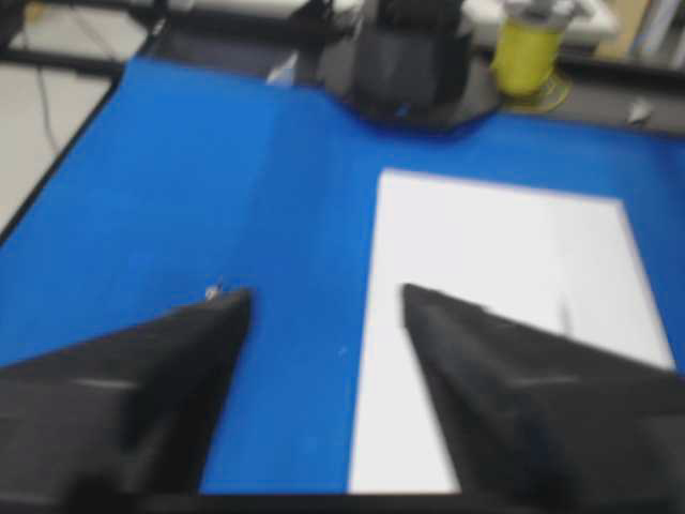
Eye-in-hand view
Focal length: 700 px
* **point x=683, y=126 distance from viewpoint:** 69.0 cm
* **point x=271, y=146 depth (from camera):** 62.0 cm
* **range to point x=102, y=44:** 74.3 cm
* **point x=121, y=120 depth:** 63.8 cm
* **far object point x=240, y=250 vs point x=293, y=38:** point x=293, y=38
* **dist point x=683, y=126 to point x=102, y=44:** 60.6 cm
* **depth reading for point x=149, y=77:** 69.7 cm
